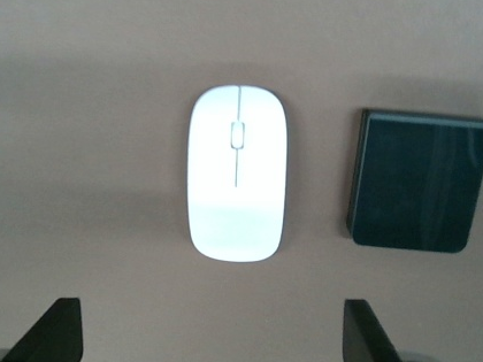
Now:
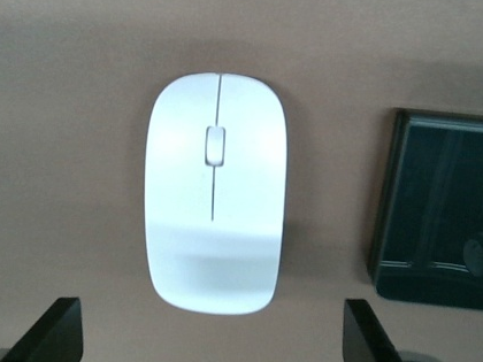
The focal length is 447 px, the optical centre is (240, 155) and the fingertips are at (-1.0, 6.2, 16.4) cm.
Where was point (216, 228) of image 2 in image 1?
[238, 193]
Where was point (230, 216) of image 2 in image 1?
[249, 184]
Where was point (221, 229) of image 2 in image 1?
[242, 194]
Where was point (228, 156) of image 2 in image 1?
[246, 142]
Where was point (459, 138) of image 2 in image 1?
[404, 127]
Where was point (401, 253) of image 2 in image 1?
[368, 211]
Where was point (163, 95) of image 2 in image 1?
[200, 102]
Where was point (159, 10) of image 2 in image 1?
[195, 43]
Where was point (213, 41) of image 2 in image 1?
[234, 64]
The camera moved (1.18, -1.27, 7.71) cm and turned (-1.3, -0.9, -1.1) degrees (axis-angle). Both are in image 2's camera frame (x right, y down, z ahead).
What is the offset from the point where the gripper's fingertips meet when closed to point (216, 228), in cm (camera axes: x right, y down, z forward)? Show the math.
Same point in image 1: (238, 193)
Lens distortion: small
With the camera's turn undone = (238, 193) rotated by (1.3, 0.9, 1.1) degrees = (244, 183)
Parallax in y = 183 - 228 = -45 px
Pixels from centre = 183 - 155 = 28 px
Depth = (focal length * move down - pixels from centre * move ahead) / parallax = (447 * (-1.27) - 28 * 7.71) / (-45) = (-567.69 - 215.88) / (-45) = -783.57 / (-45) = 17.4 cm
Right of the camera = (x - centre x) * depth / focal length = (216 - 240) * 17.4 / 447 = -0.9 cm
Down from the camera = (y - centre y) * depth / focal length = (228 - 155) * 17.4 / 447 = 2.8 cm
Offset = (right, down, depth) - fingertips = (-0.9, 2.8, 17.4) - (-1.0, 6.2, 16.4) = (0.1, -3.4, 1.0) cm
Between the fingers? no
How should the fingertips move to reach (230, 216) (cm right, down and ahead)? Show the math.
Same point in image 1: (249, 184)
Lens distortion: small
With the camera's turn undone = (249, 184) rotated by (1.3, 0.9, 1.1) degrees = (256, 174)
Parallax in y = 174 - 216 = -42 px
Pixels from centre = 174 - 155 = 19 px
Depth = (focal length * move down - pixels from centre * move ahead) / parallax = (447 * (-1.27) - 19 * 7.71) / (-42) = (-567.69 - 146.49) / (-42) = -714.18 / (-42) = 17.0 cm
Right of the camera = (x - centre x) * depth / focal length = (230 - 240) * 17.0 / 447 = -0.4 cm
Down from the camera = (y - centre y) * depth / focal length = (216 - 155) * 17.0 / 447 = 2.3 cm
Offset = (right, down, depth) - fingertips = (-0.4, 2.3, 17.0) - (-1.0, 6.2, 16.4) = (0.6, -3.9, 0.6) cm
Between the fingers? no
